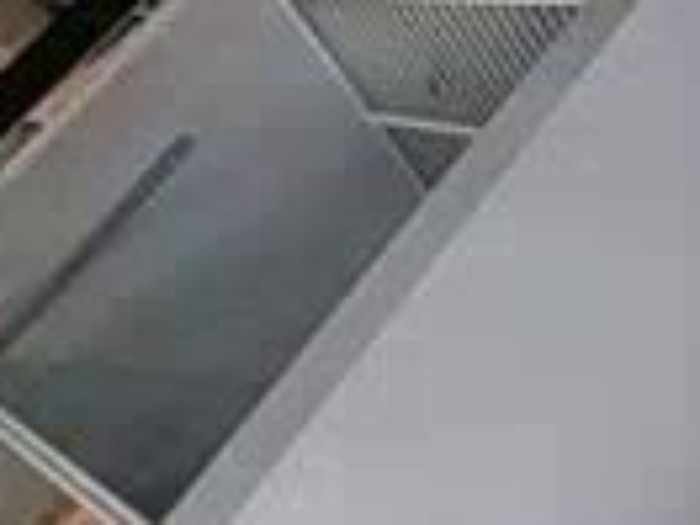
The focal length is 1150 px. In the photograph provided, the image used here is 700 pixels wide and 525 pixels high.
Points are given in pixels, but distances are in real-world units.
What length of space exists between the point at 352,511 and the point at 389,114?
0.64 m

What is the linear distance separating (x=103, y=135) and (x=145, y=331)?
0.19 m

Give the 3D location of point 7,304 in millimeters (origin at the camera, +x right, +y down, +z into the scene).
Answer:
(-285, 34, 1000)

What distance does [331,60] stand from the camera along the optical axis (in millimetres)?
1141

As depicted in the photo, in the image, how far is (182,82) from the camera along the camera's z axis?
1055mm

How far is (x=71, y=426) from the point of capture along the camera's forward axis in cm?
105.1

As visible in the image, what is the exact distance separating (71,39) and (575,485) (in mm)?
584

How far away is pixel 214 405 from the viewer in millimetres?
1137

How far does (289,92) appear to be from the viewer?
1124mm

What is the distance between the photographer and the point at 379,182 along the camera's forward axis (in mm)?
1211

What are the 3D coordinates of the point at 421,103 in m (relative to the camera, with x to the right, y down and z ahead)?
(0.070, -0.153, 1.092)

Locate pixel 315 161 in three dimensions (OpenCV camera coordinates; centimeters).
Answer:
(-3.2, -10.2, 115.8)

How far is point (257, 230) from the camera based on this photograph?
1.13 m

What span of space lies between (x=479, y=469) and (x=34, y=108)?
564 millimetres

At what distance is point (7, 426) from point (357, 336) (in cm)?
35.6

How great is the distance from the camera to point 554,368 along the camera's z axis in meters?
0.64

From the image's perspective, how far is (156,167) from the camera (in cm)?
105.7
